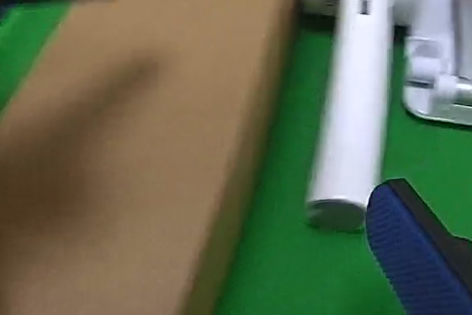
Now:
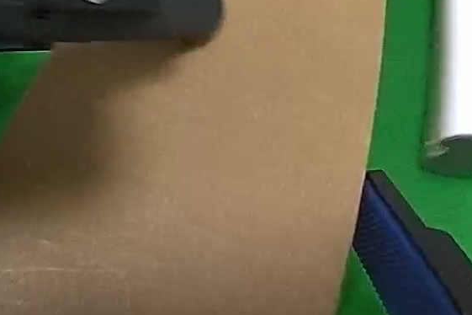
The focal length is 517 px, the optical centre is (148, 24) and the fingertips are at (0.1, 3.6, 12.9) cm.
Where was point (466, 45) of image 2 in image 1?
[342, 112]
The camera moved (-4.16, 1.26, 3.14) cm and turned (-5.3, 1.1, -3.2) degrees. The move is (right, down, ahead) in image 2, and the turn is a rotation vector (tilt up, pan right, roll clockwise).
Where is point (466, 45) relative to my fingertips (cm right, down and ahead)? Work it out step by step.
In image 1: (342, 112)
Lens distortion: too large to triangulate
Depth ≈ 15.2 cm
Right of the camera ≈ 10.8 cm
Down from the camera ≈ 0.7 cm
Offset = (right, down, depth) - fingertips = (10.8, 0.7, 15.2) - (0.1, 3.6, 12.9) = (10.7, -2.9, 2.3) cm
Between the fingers? no
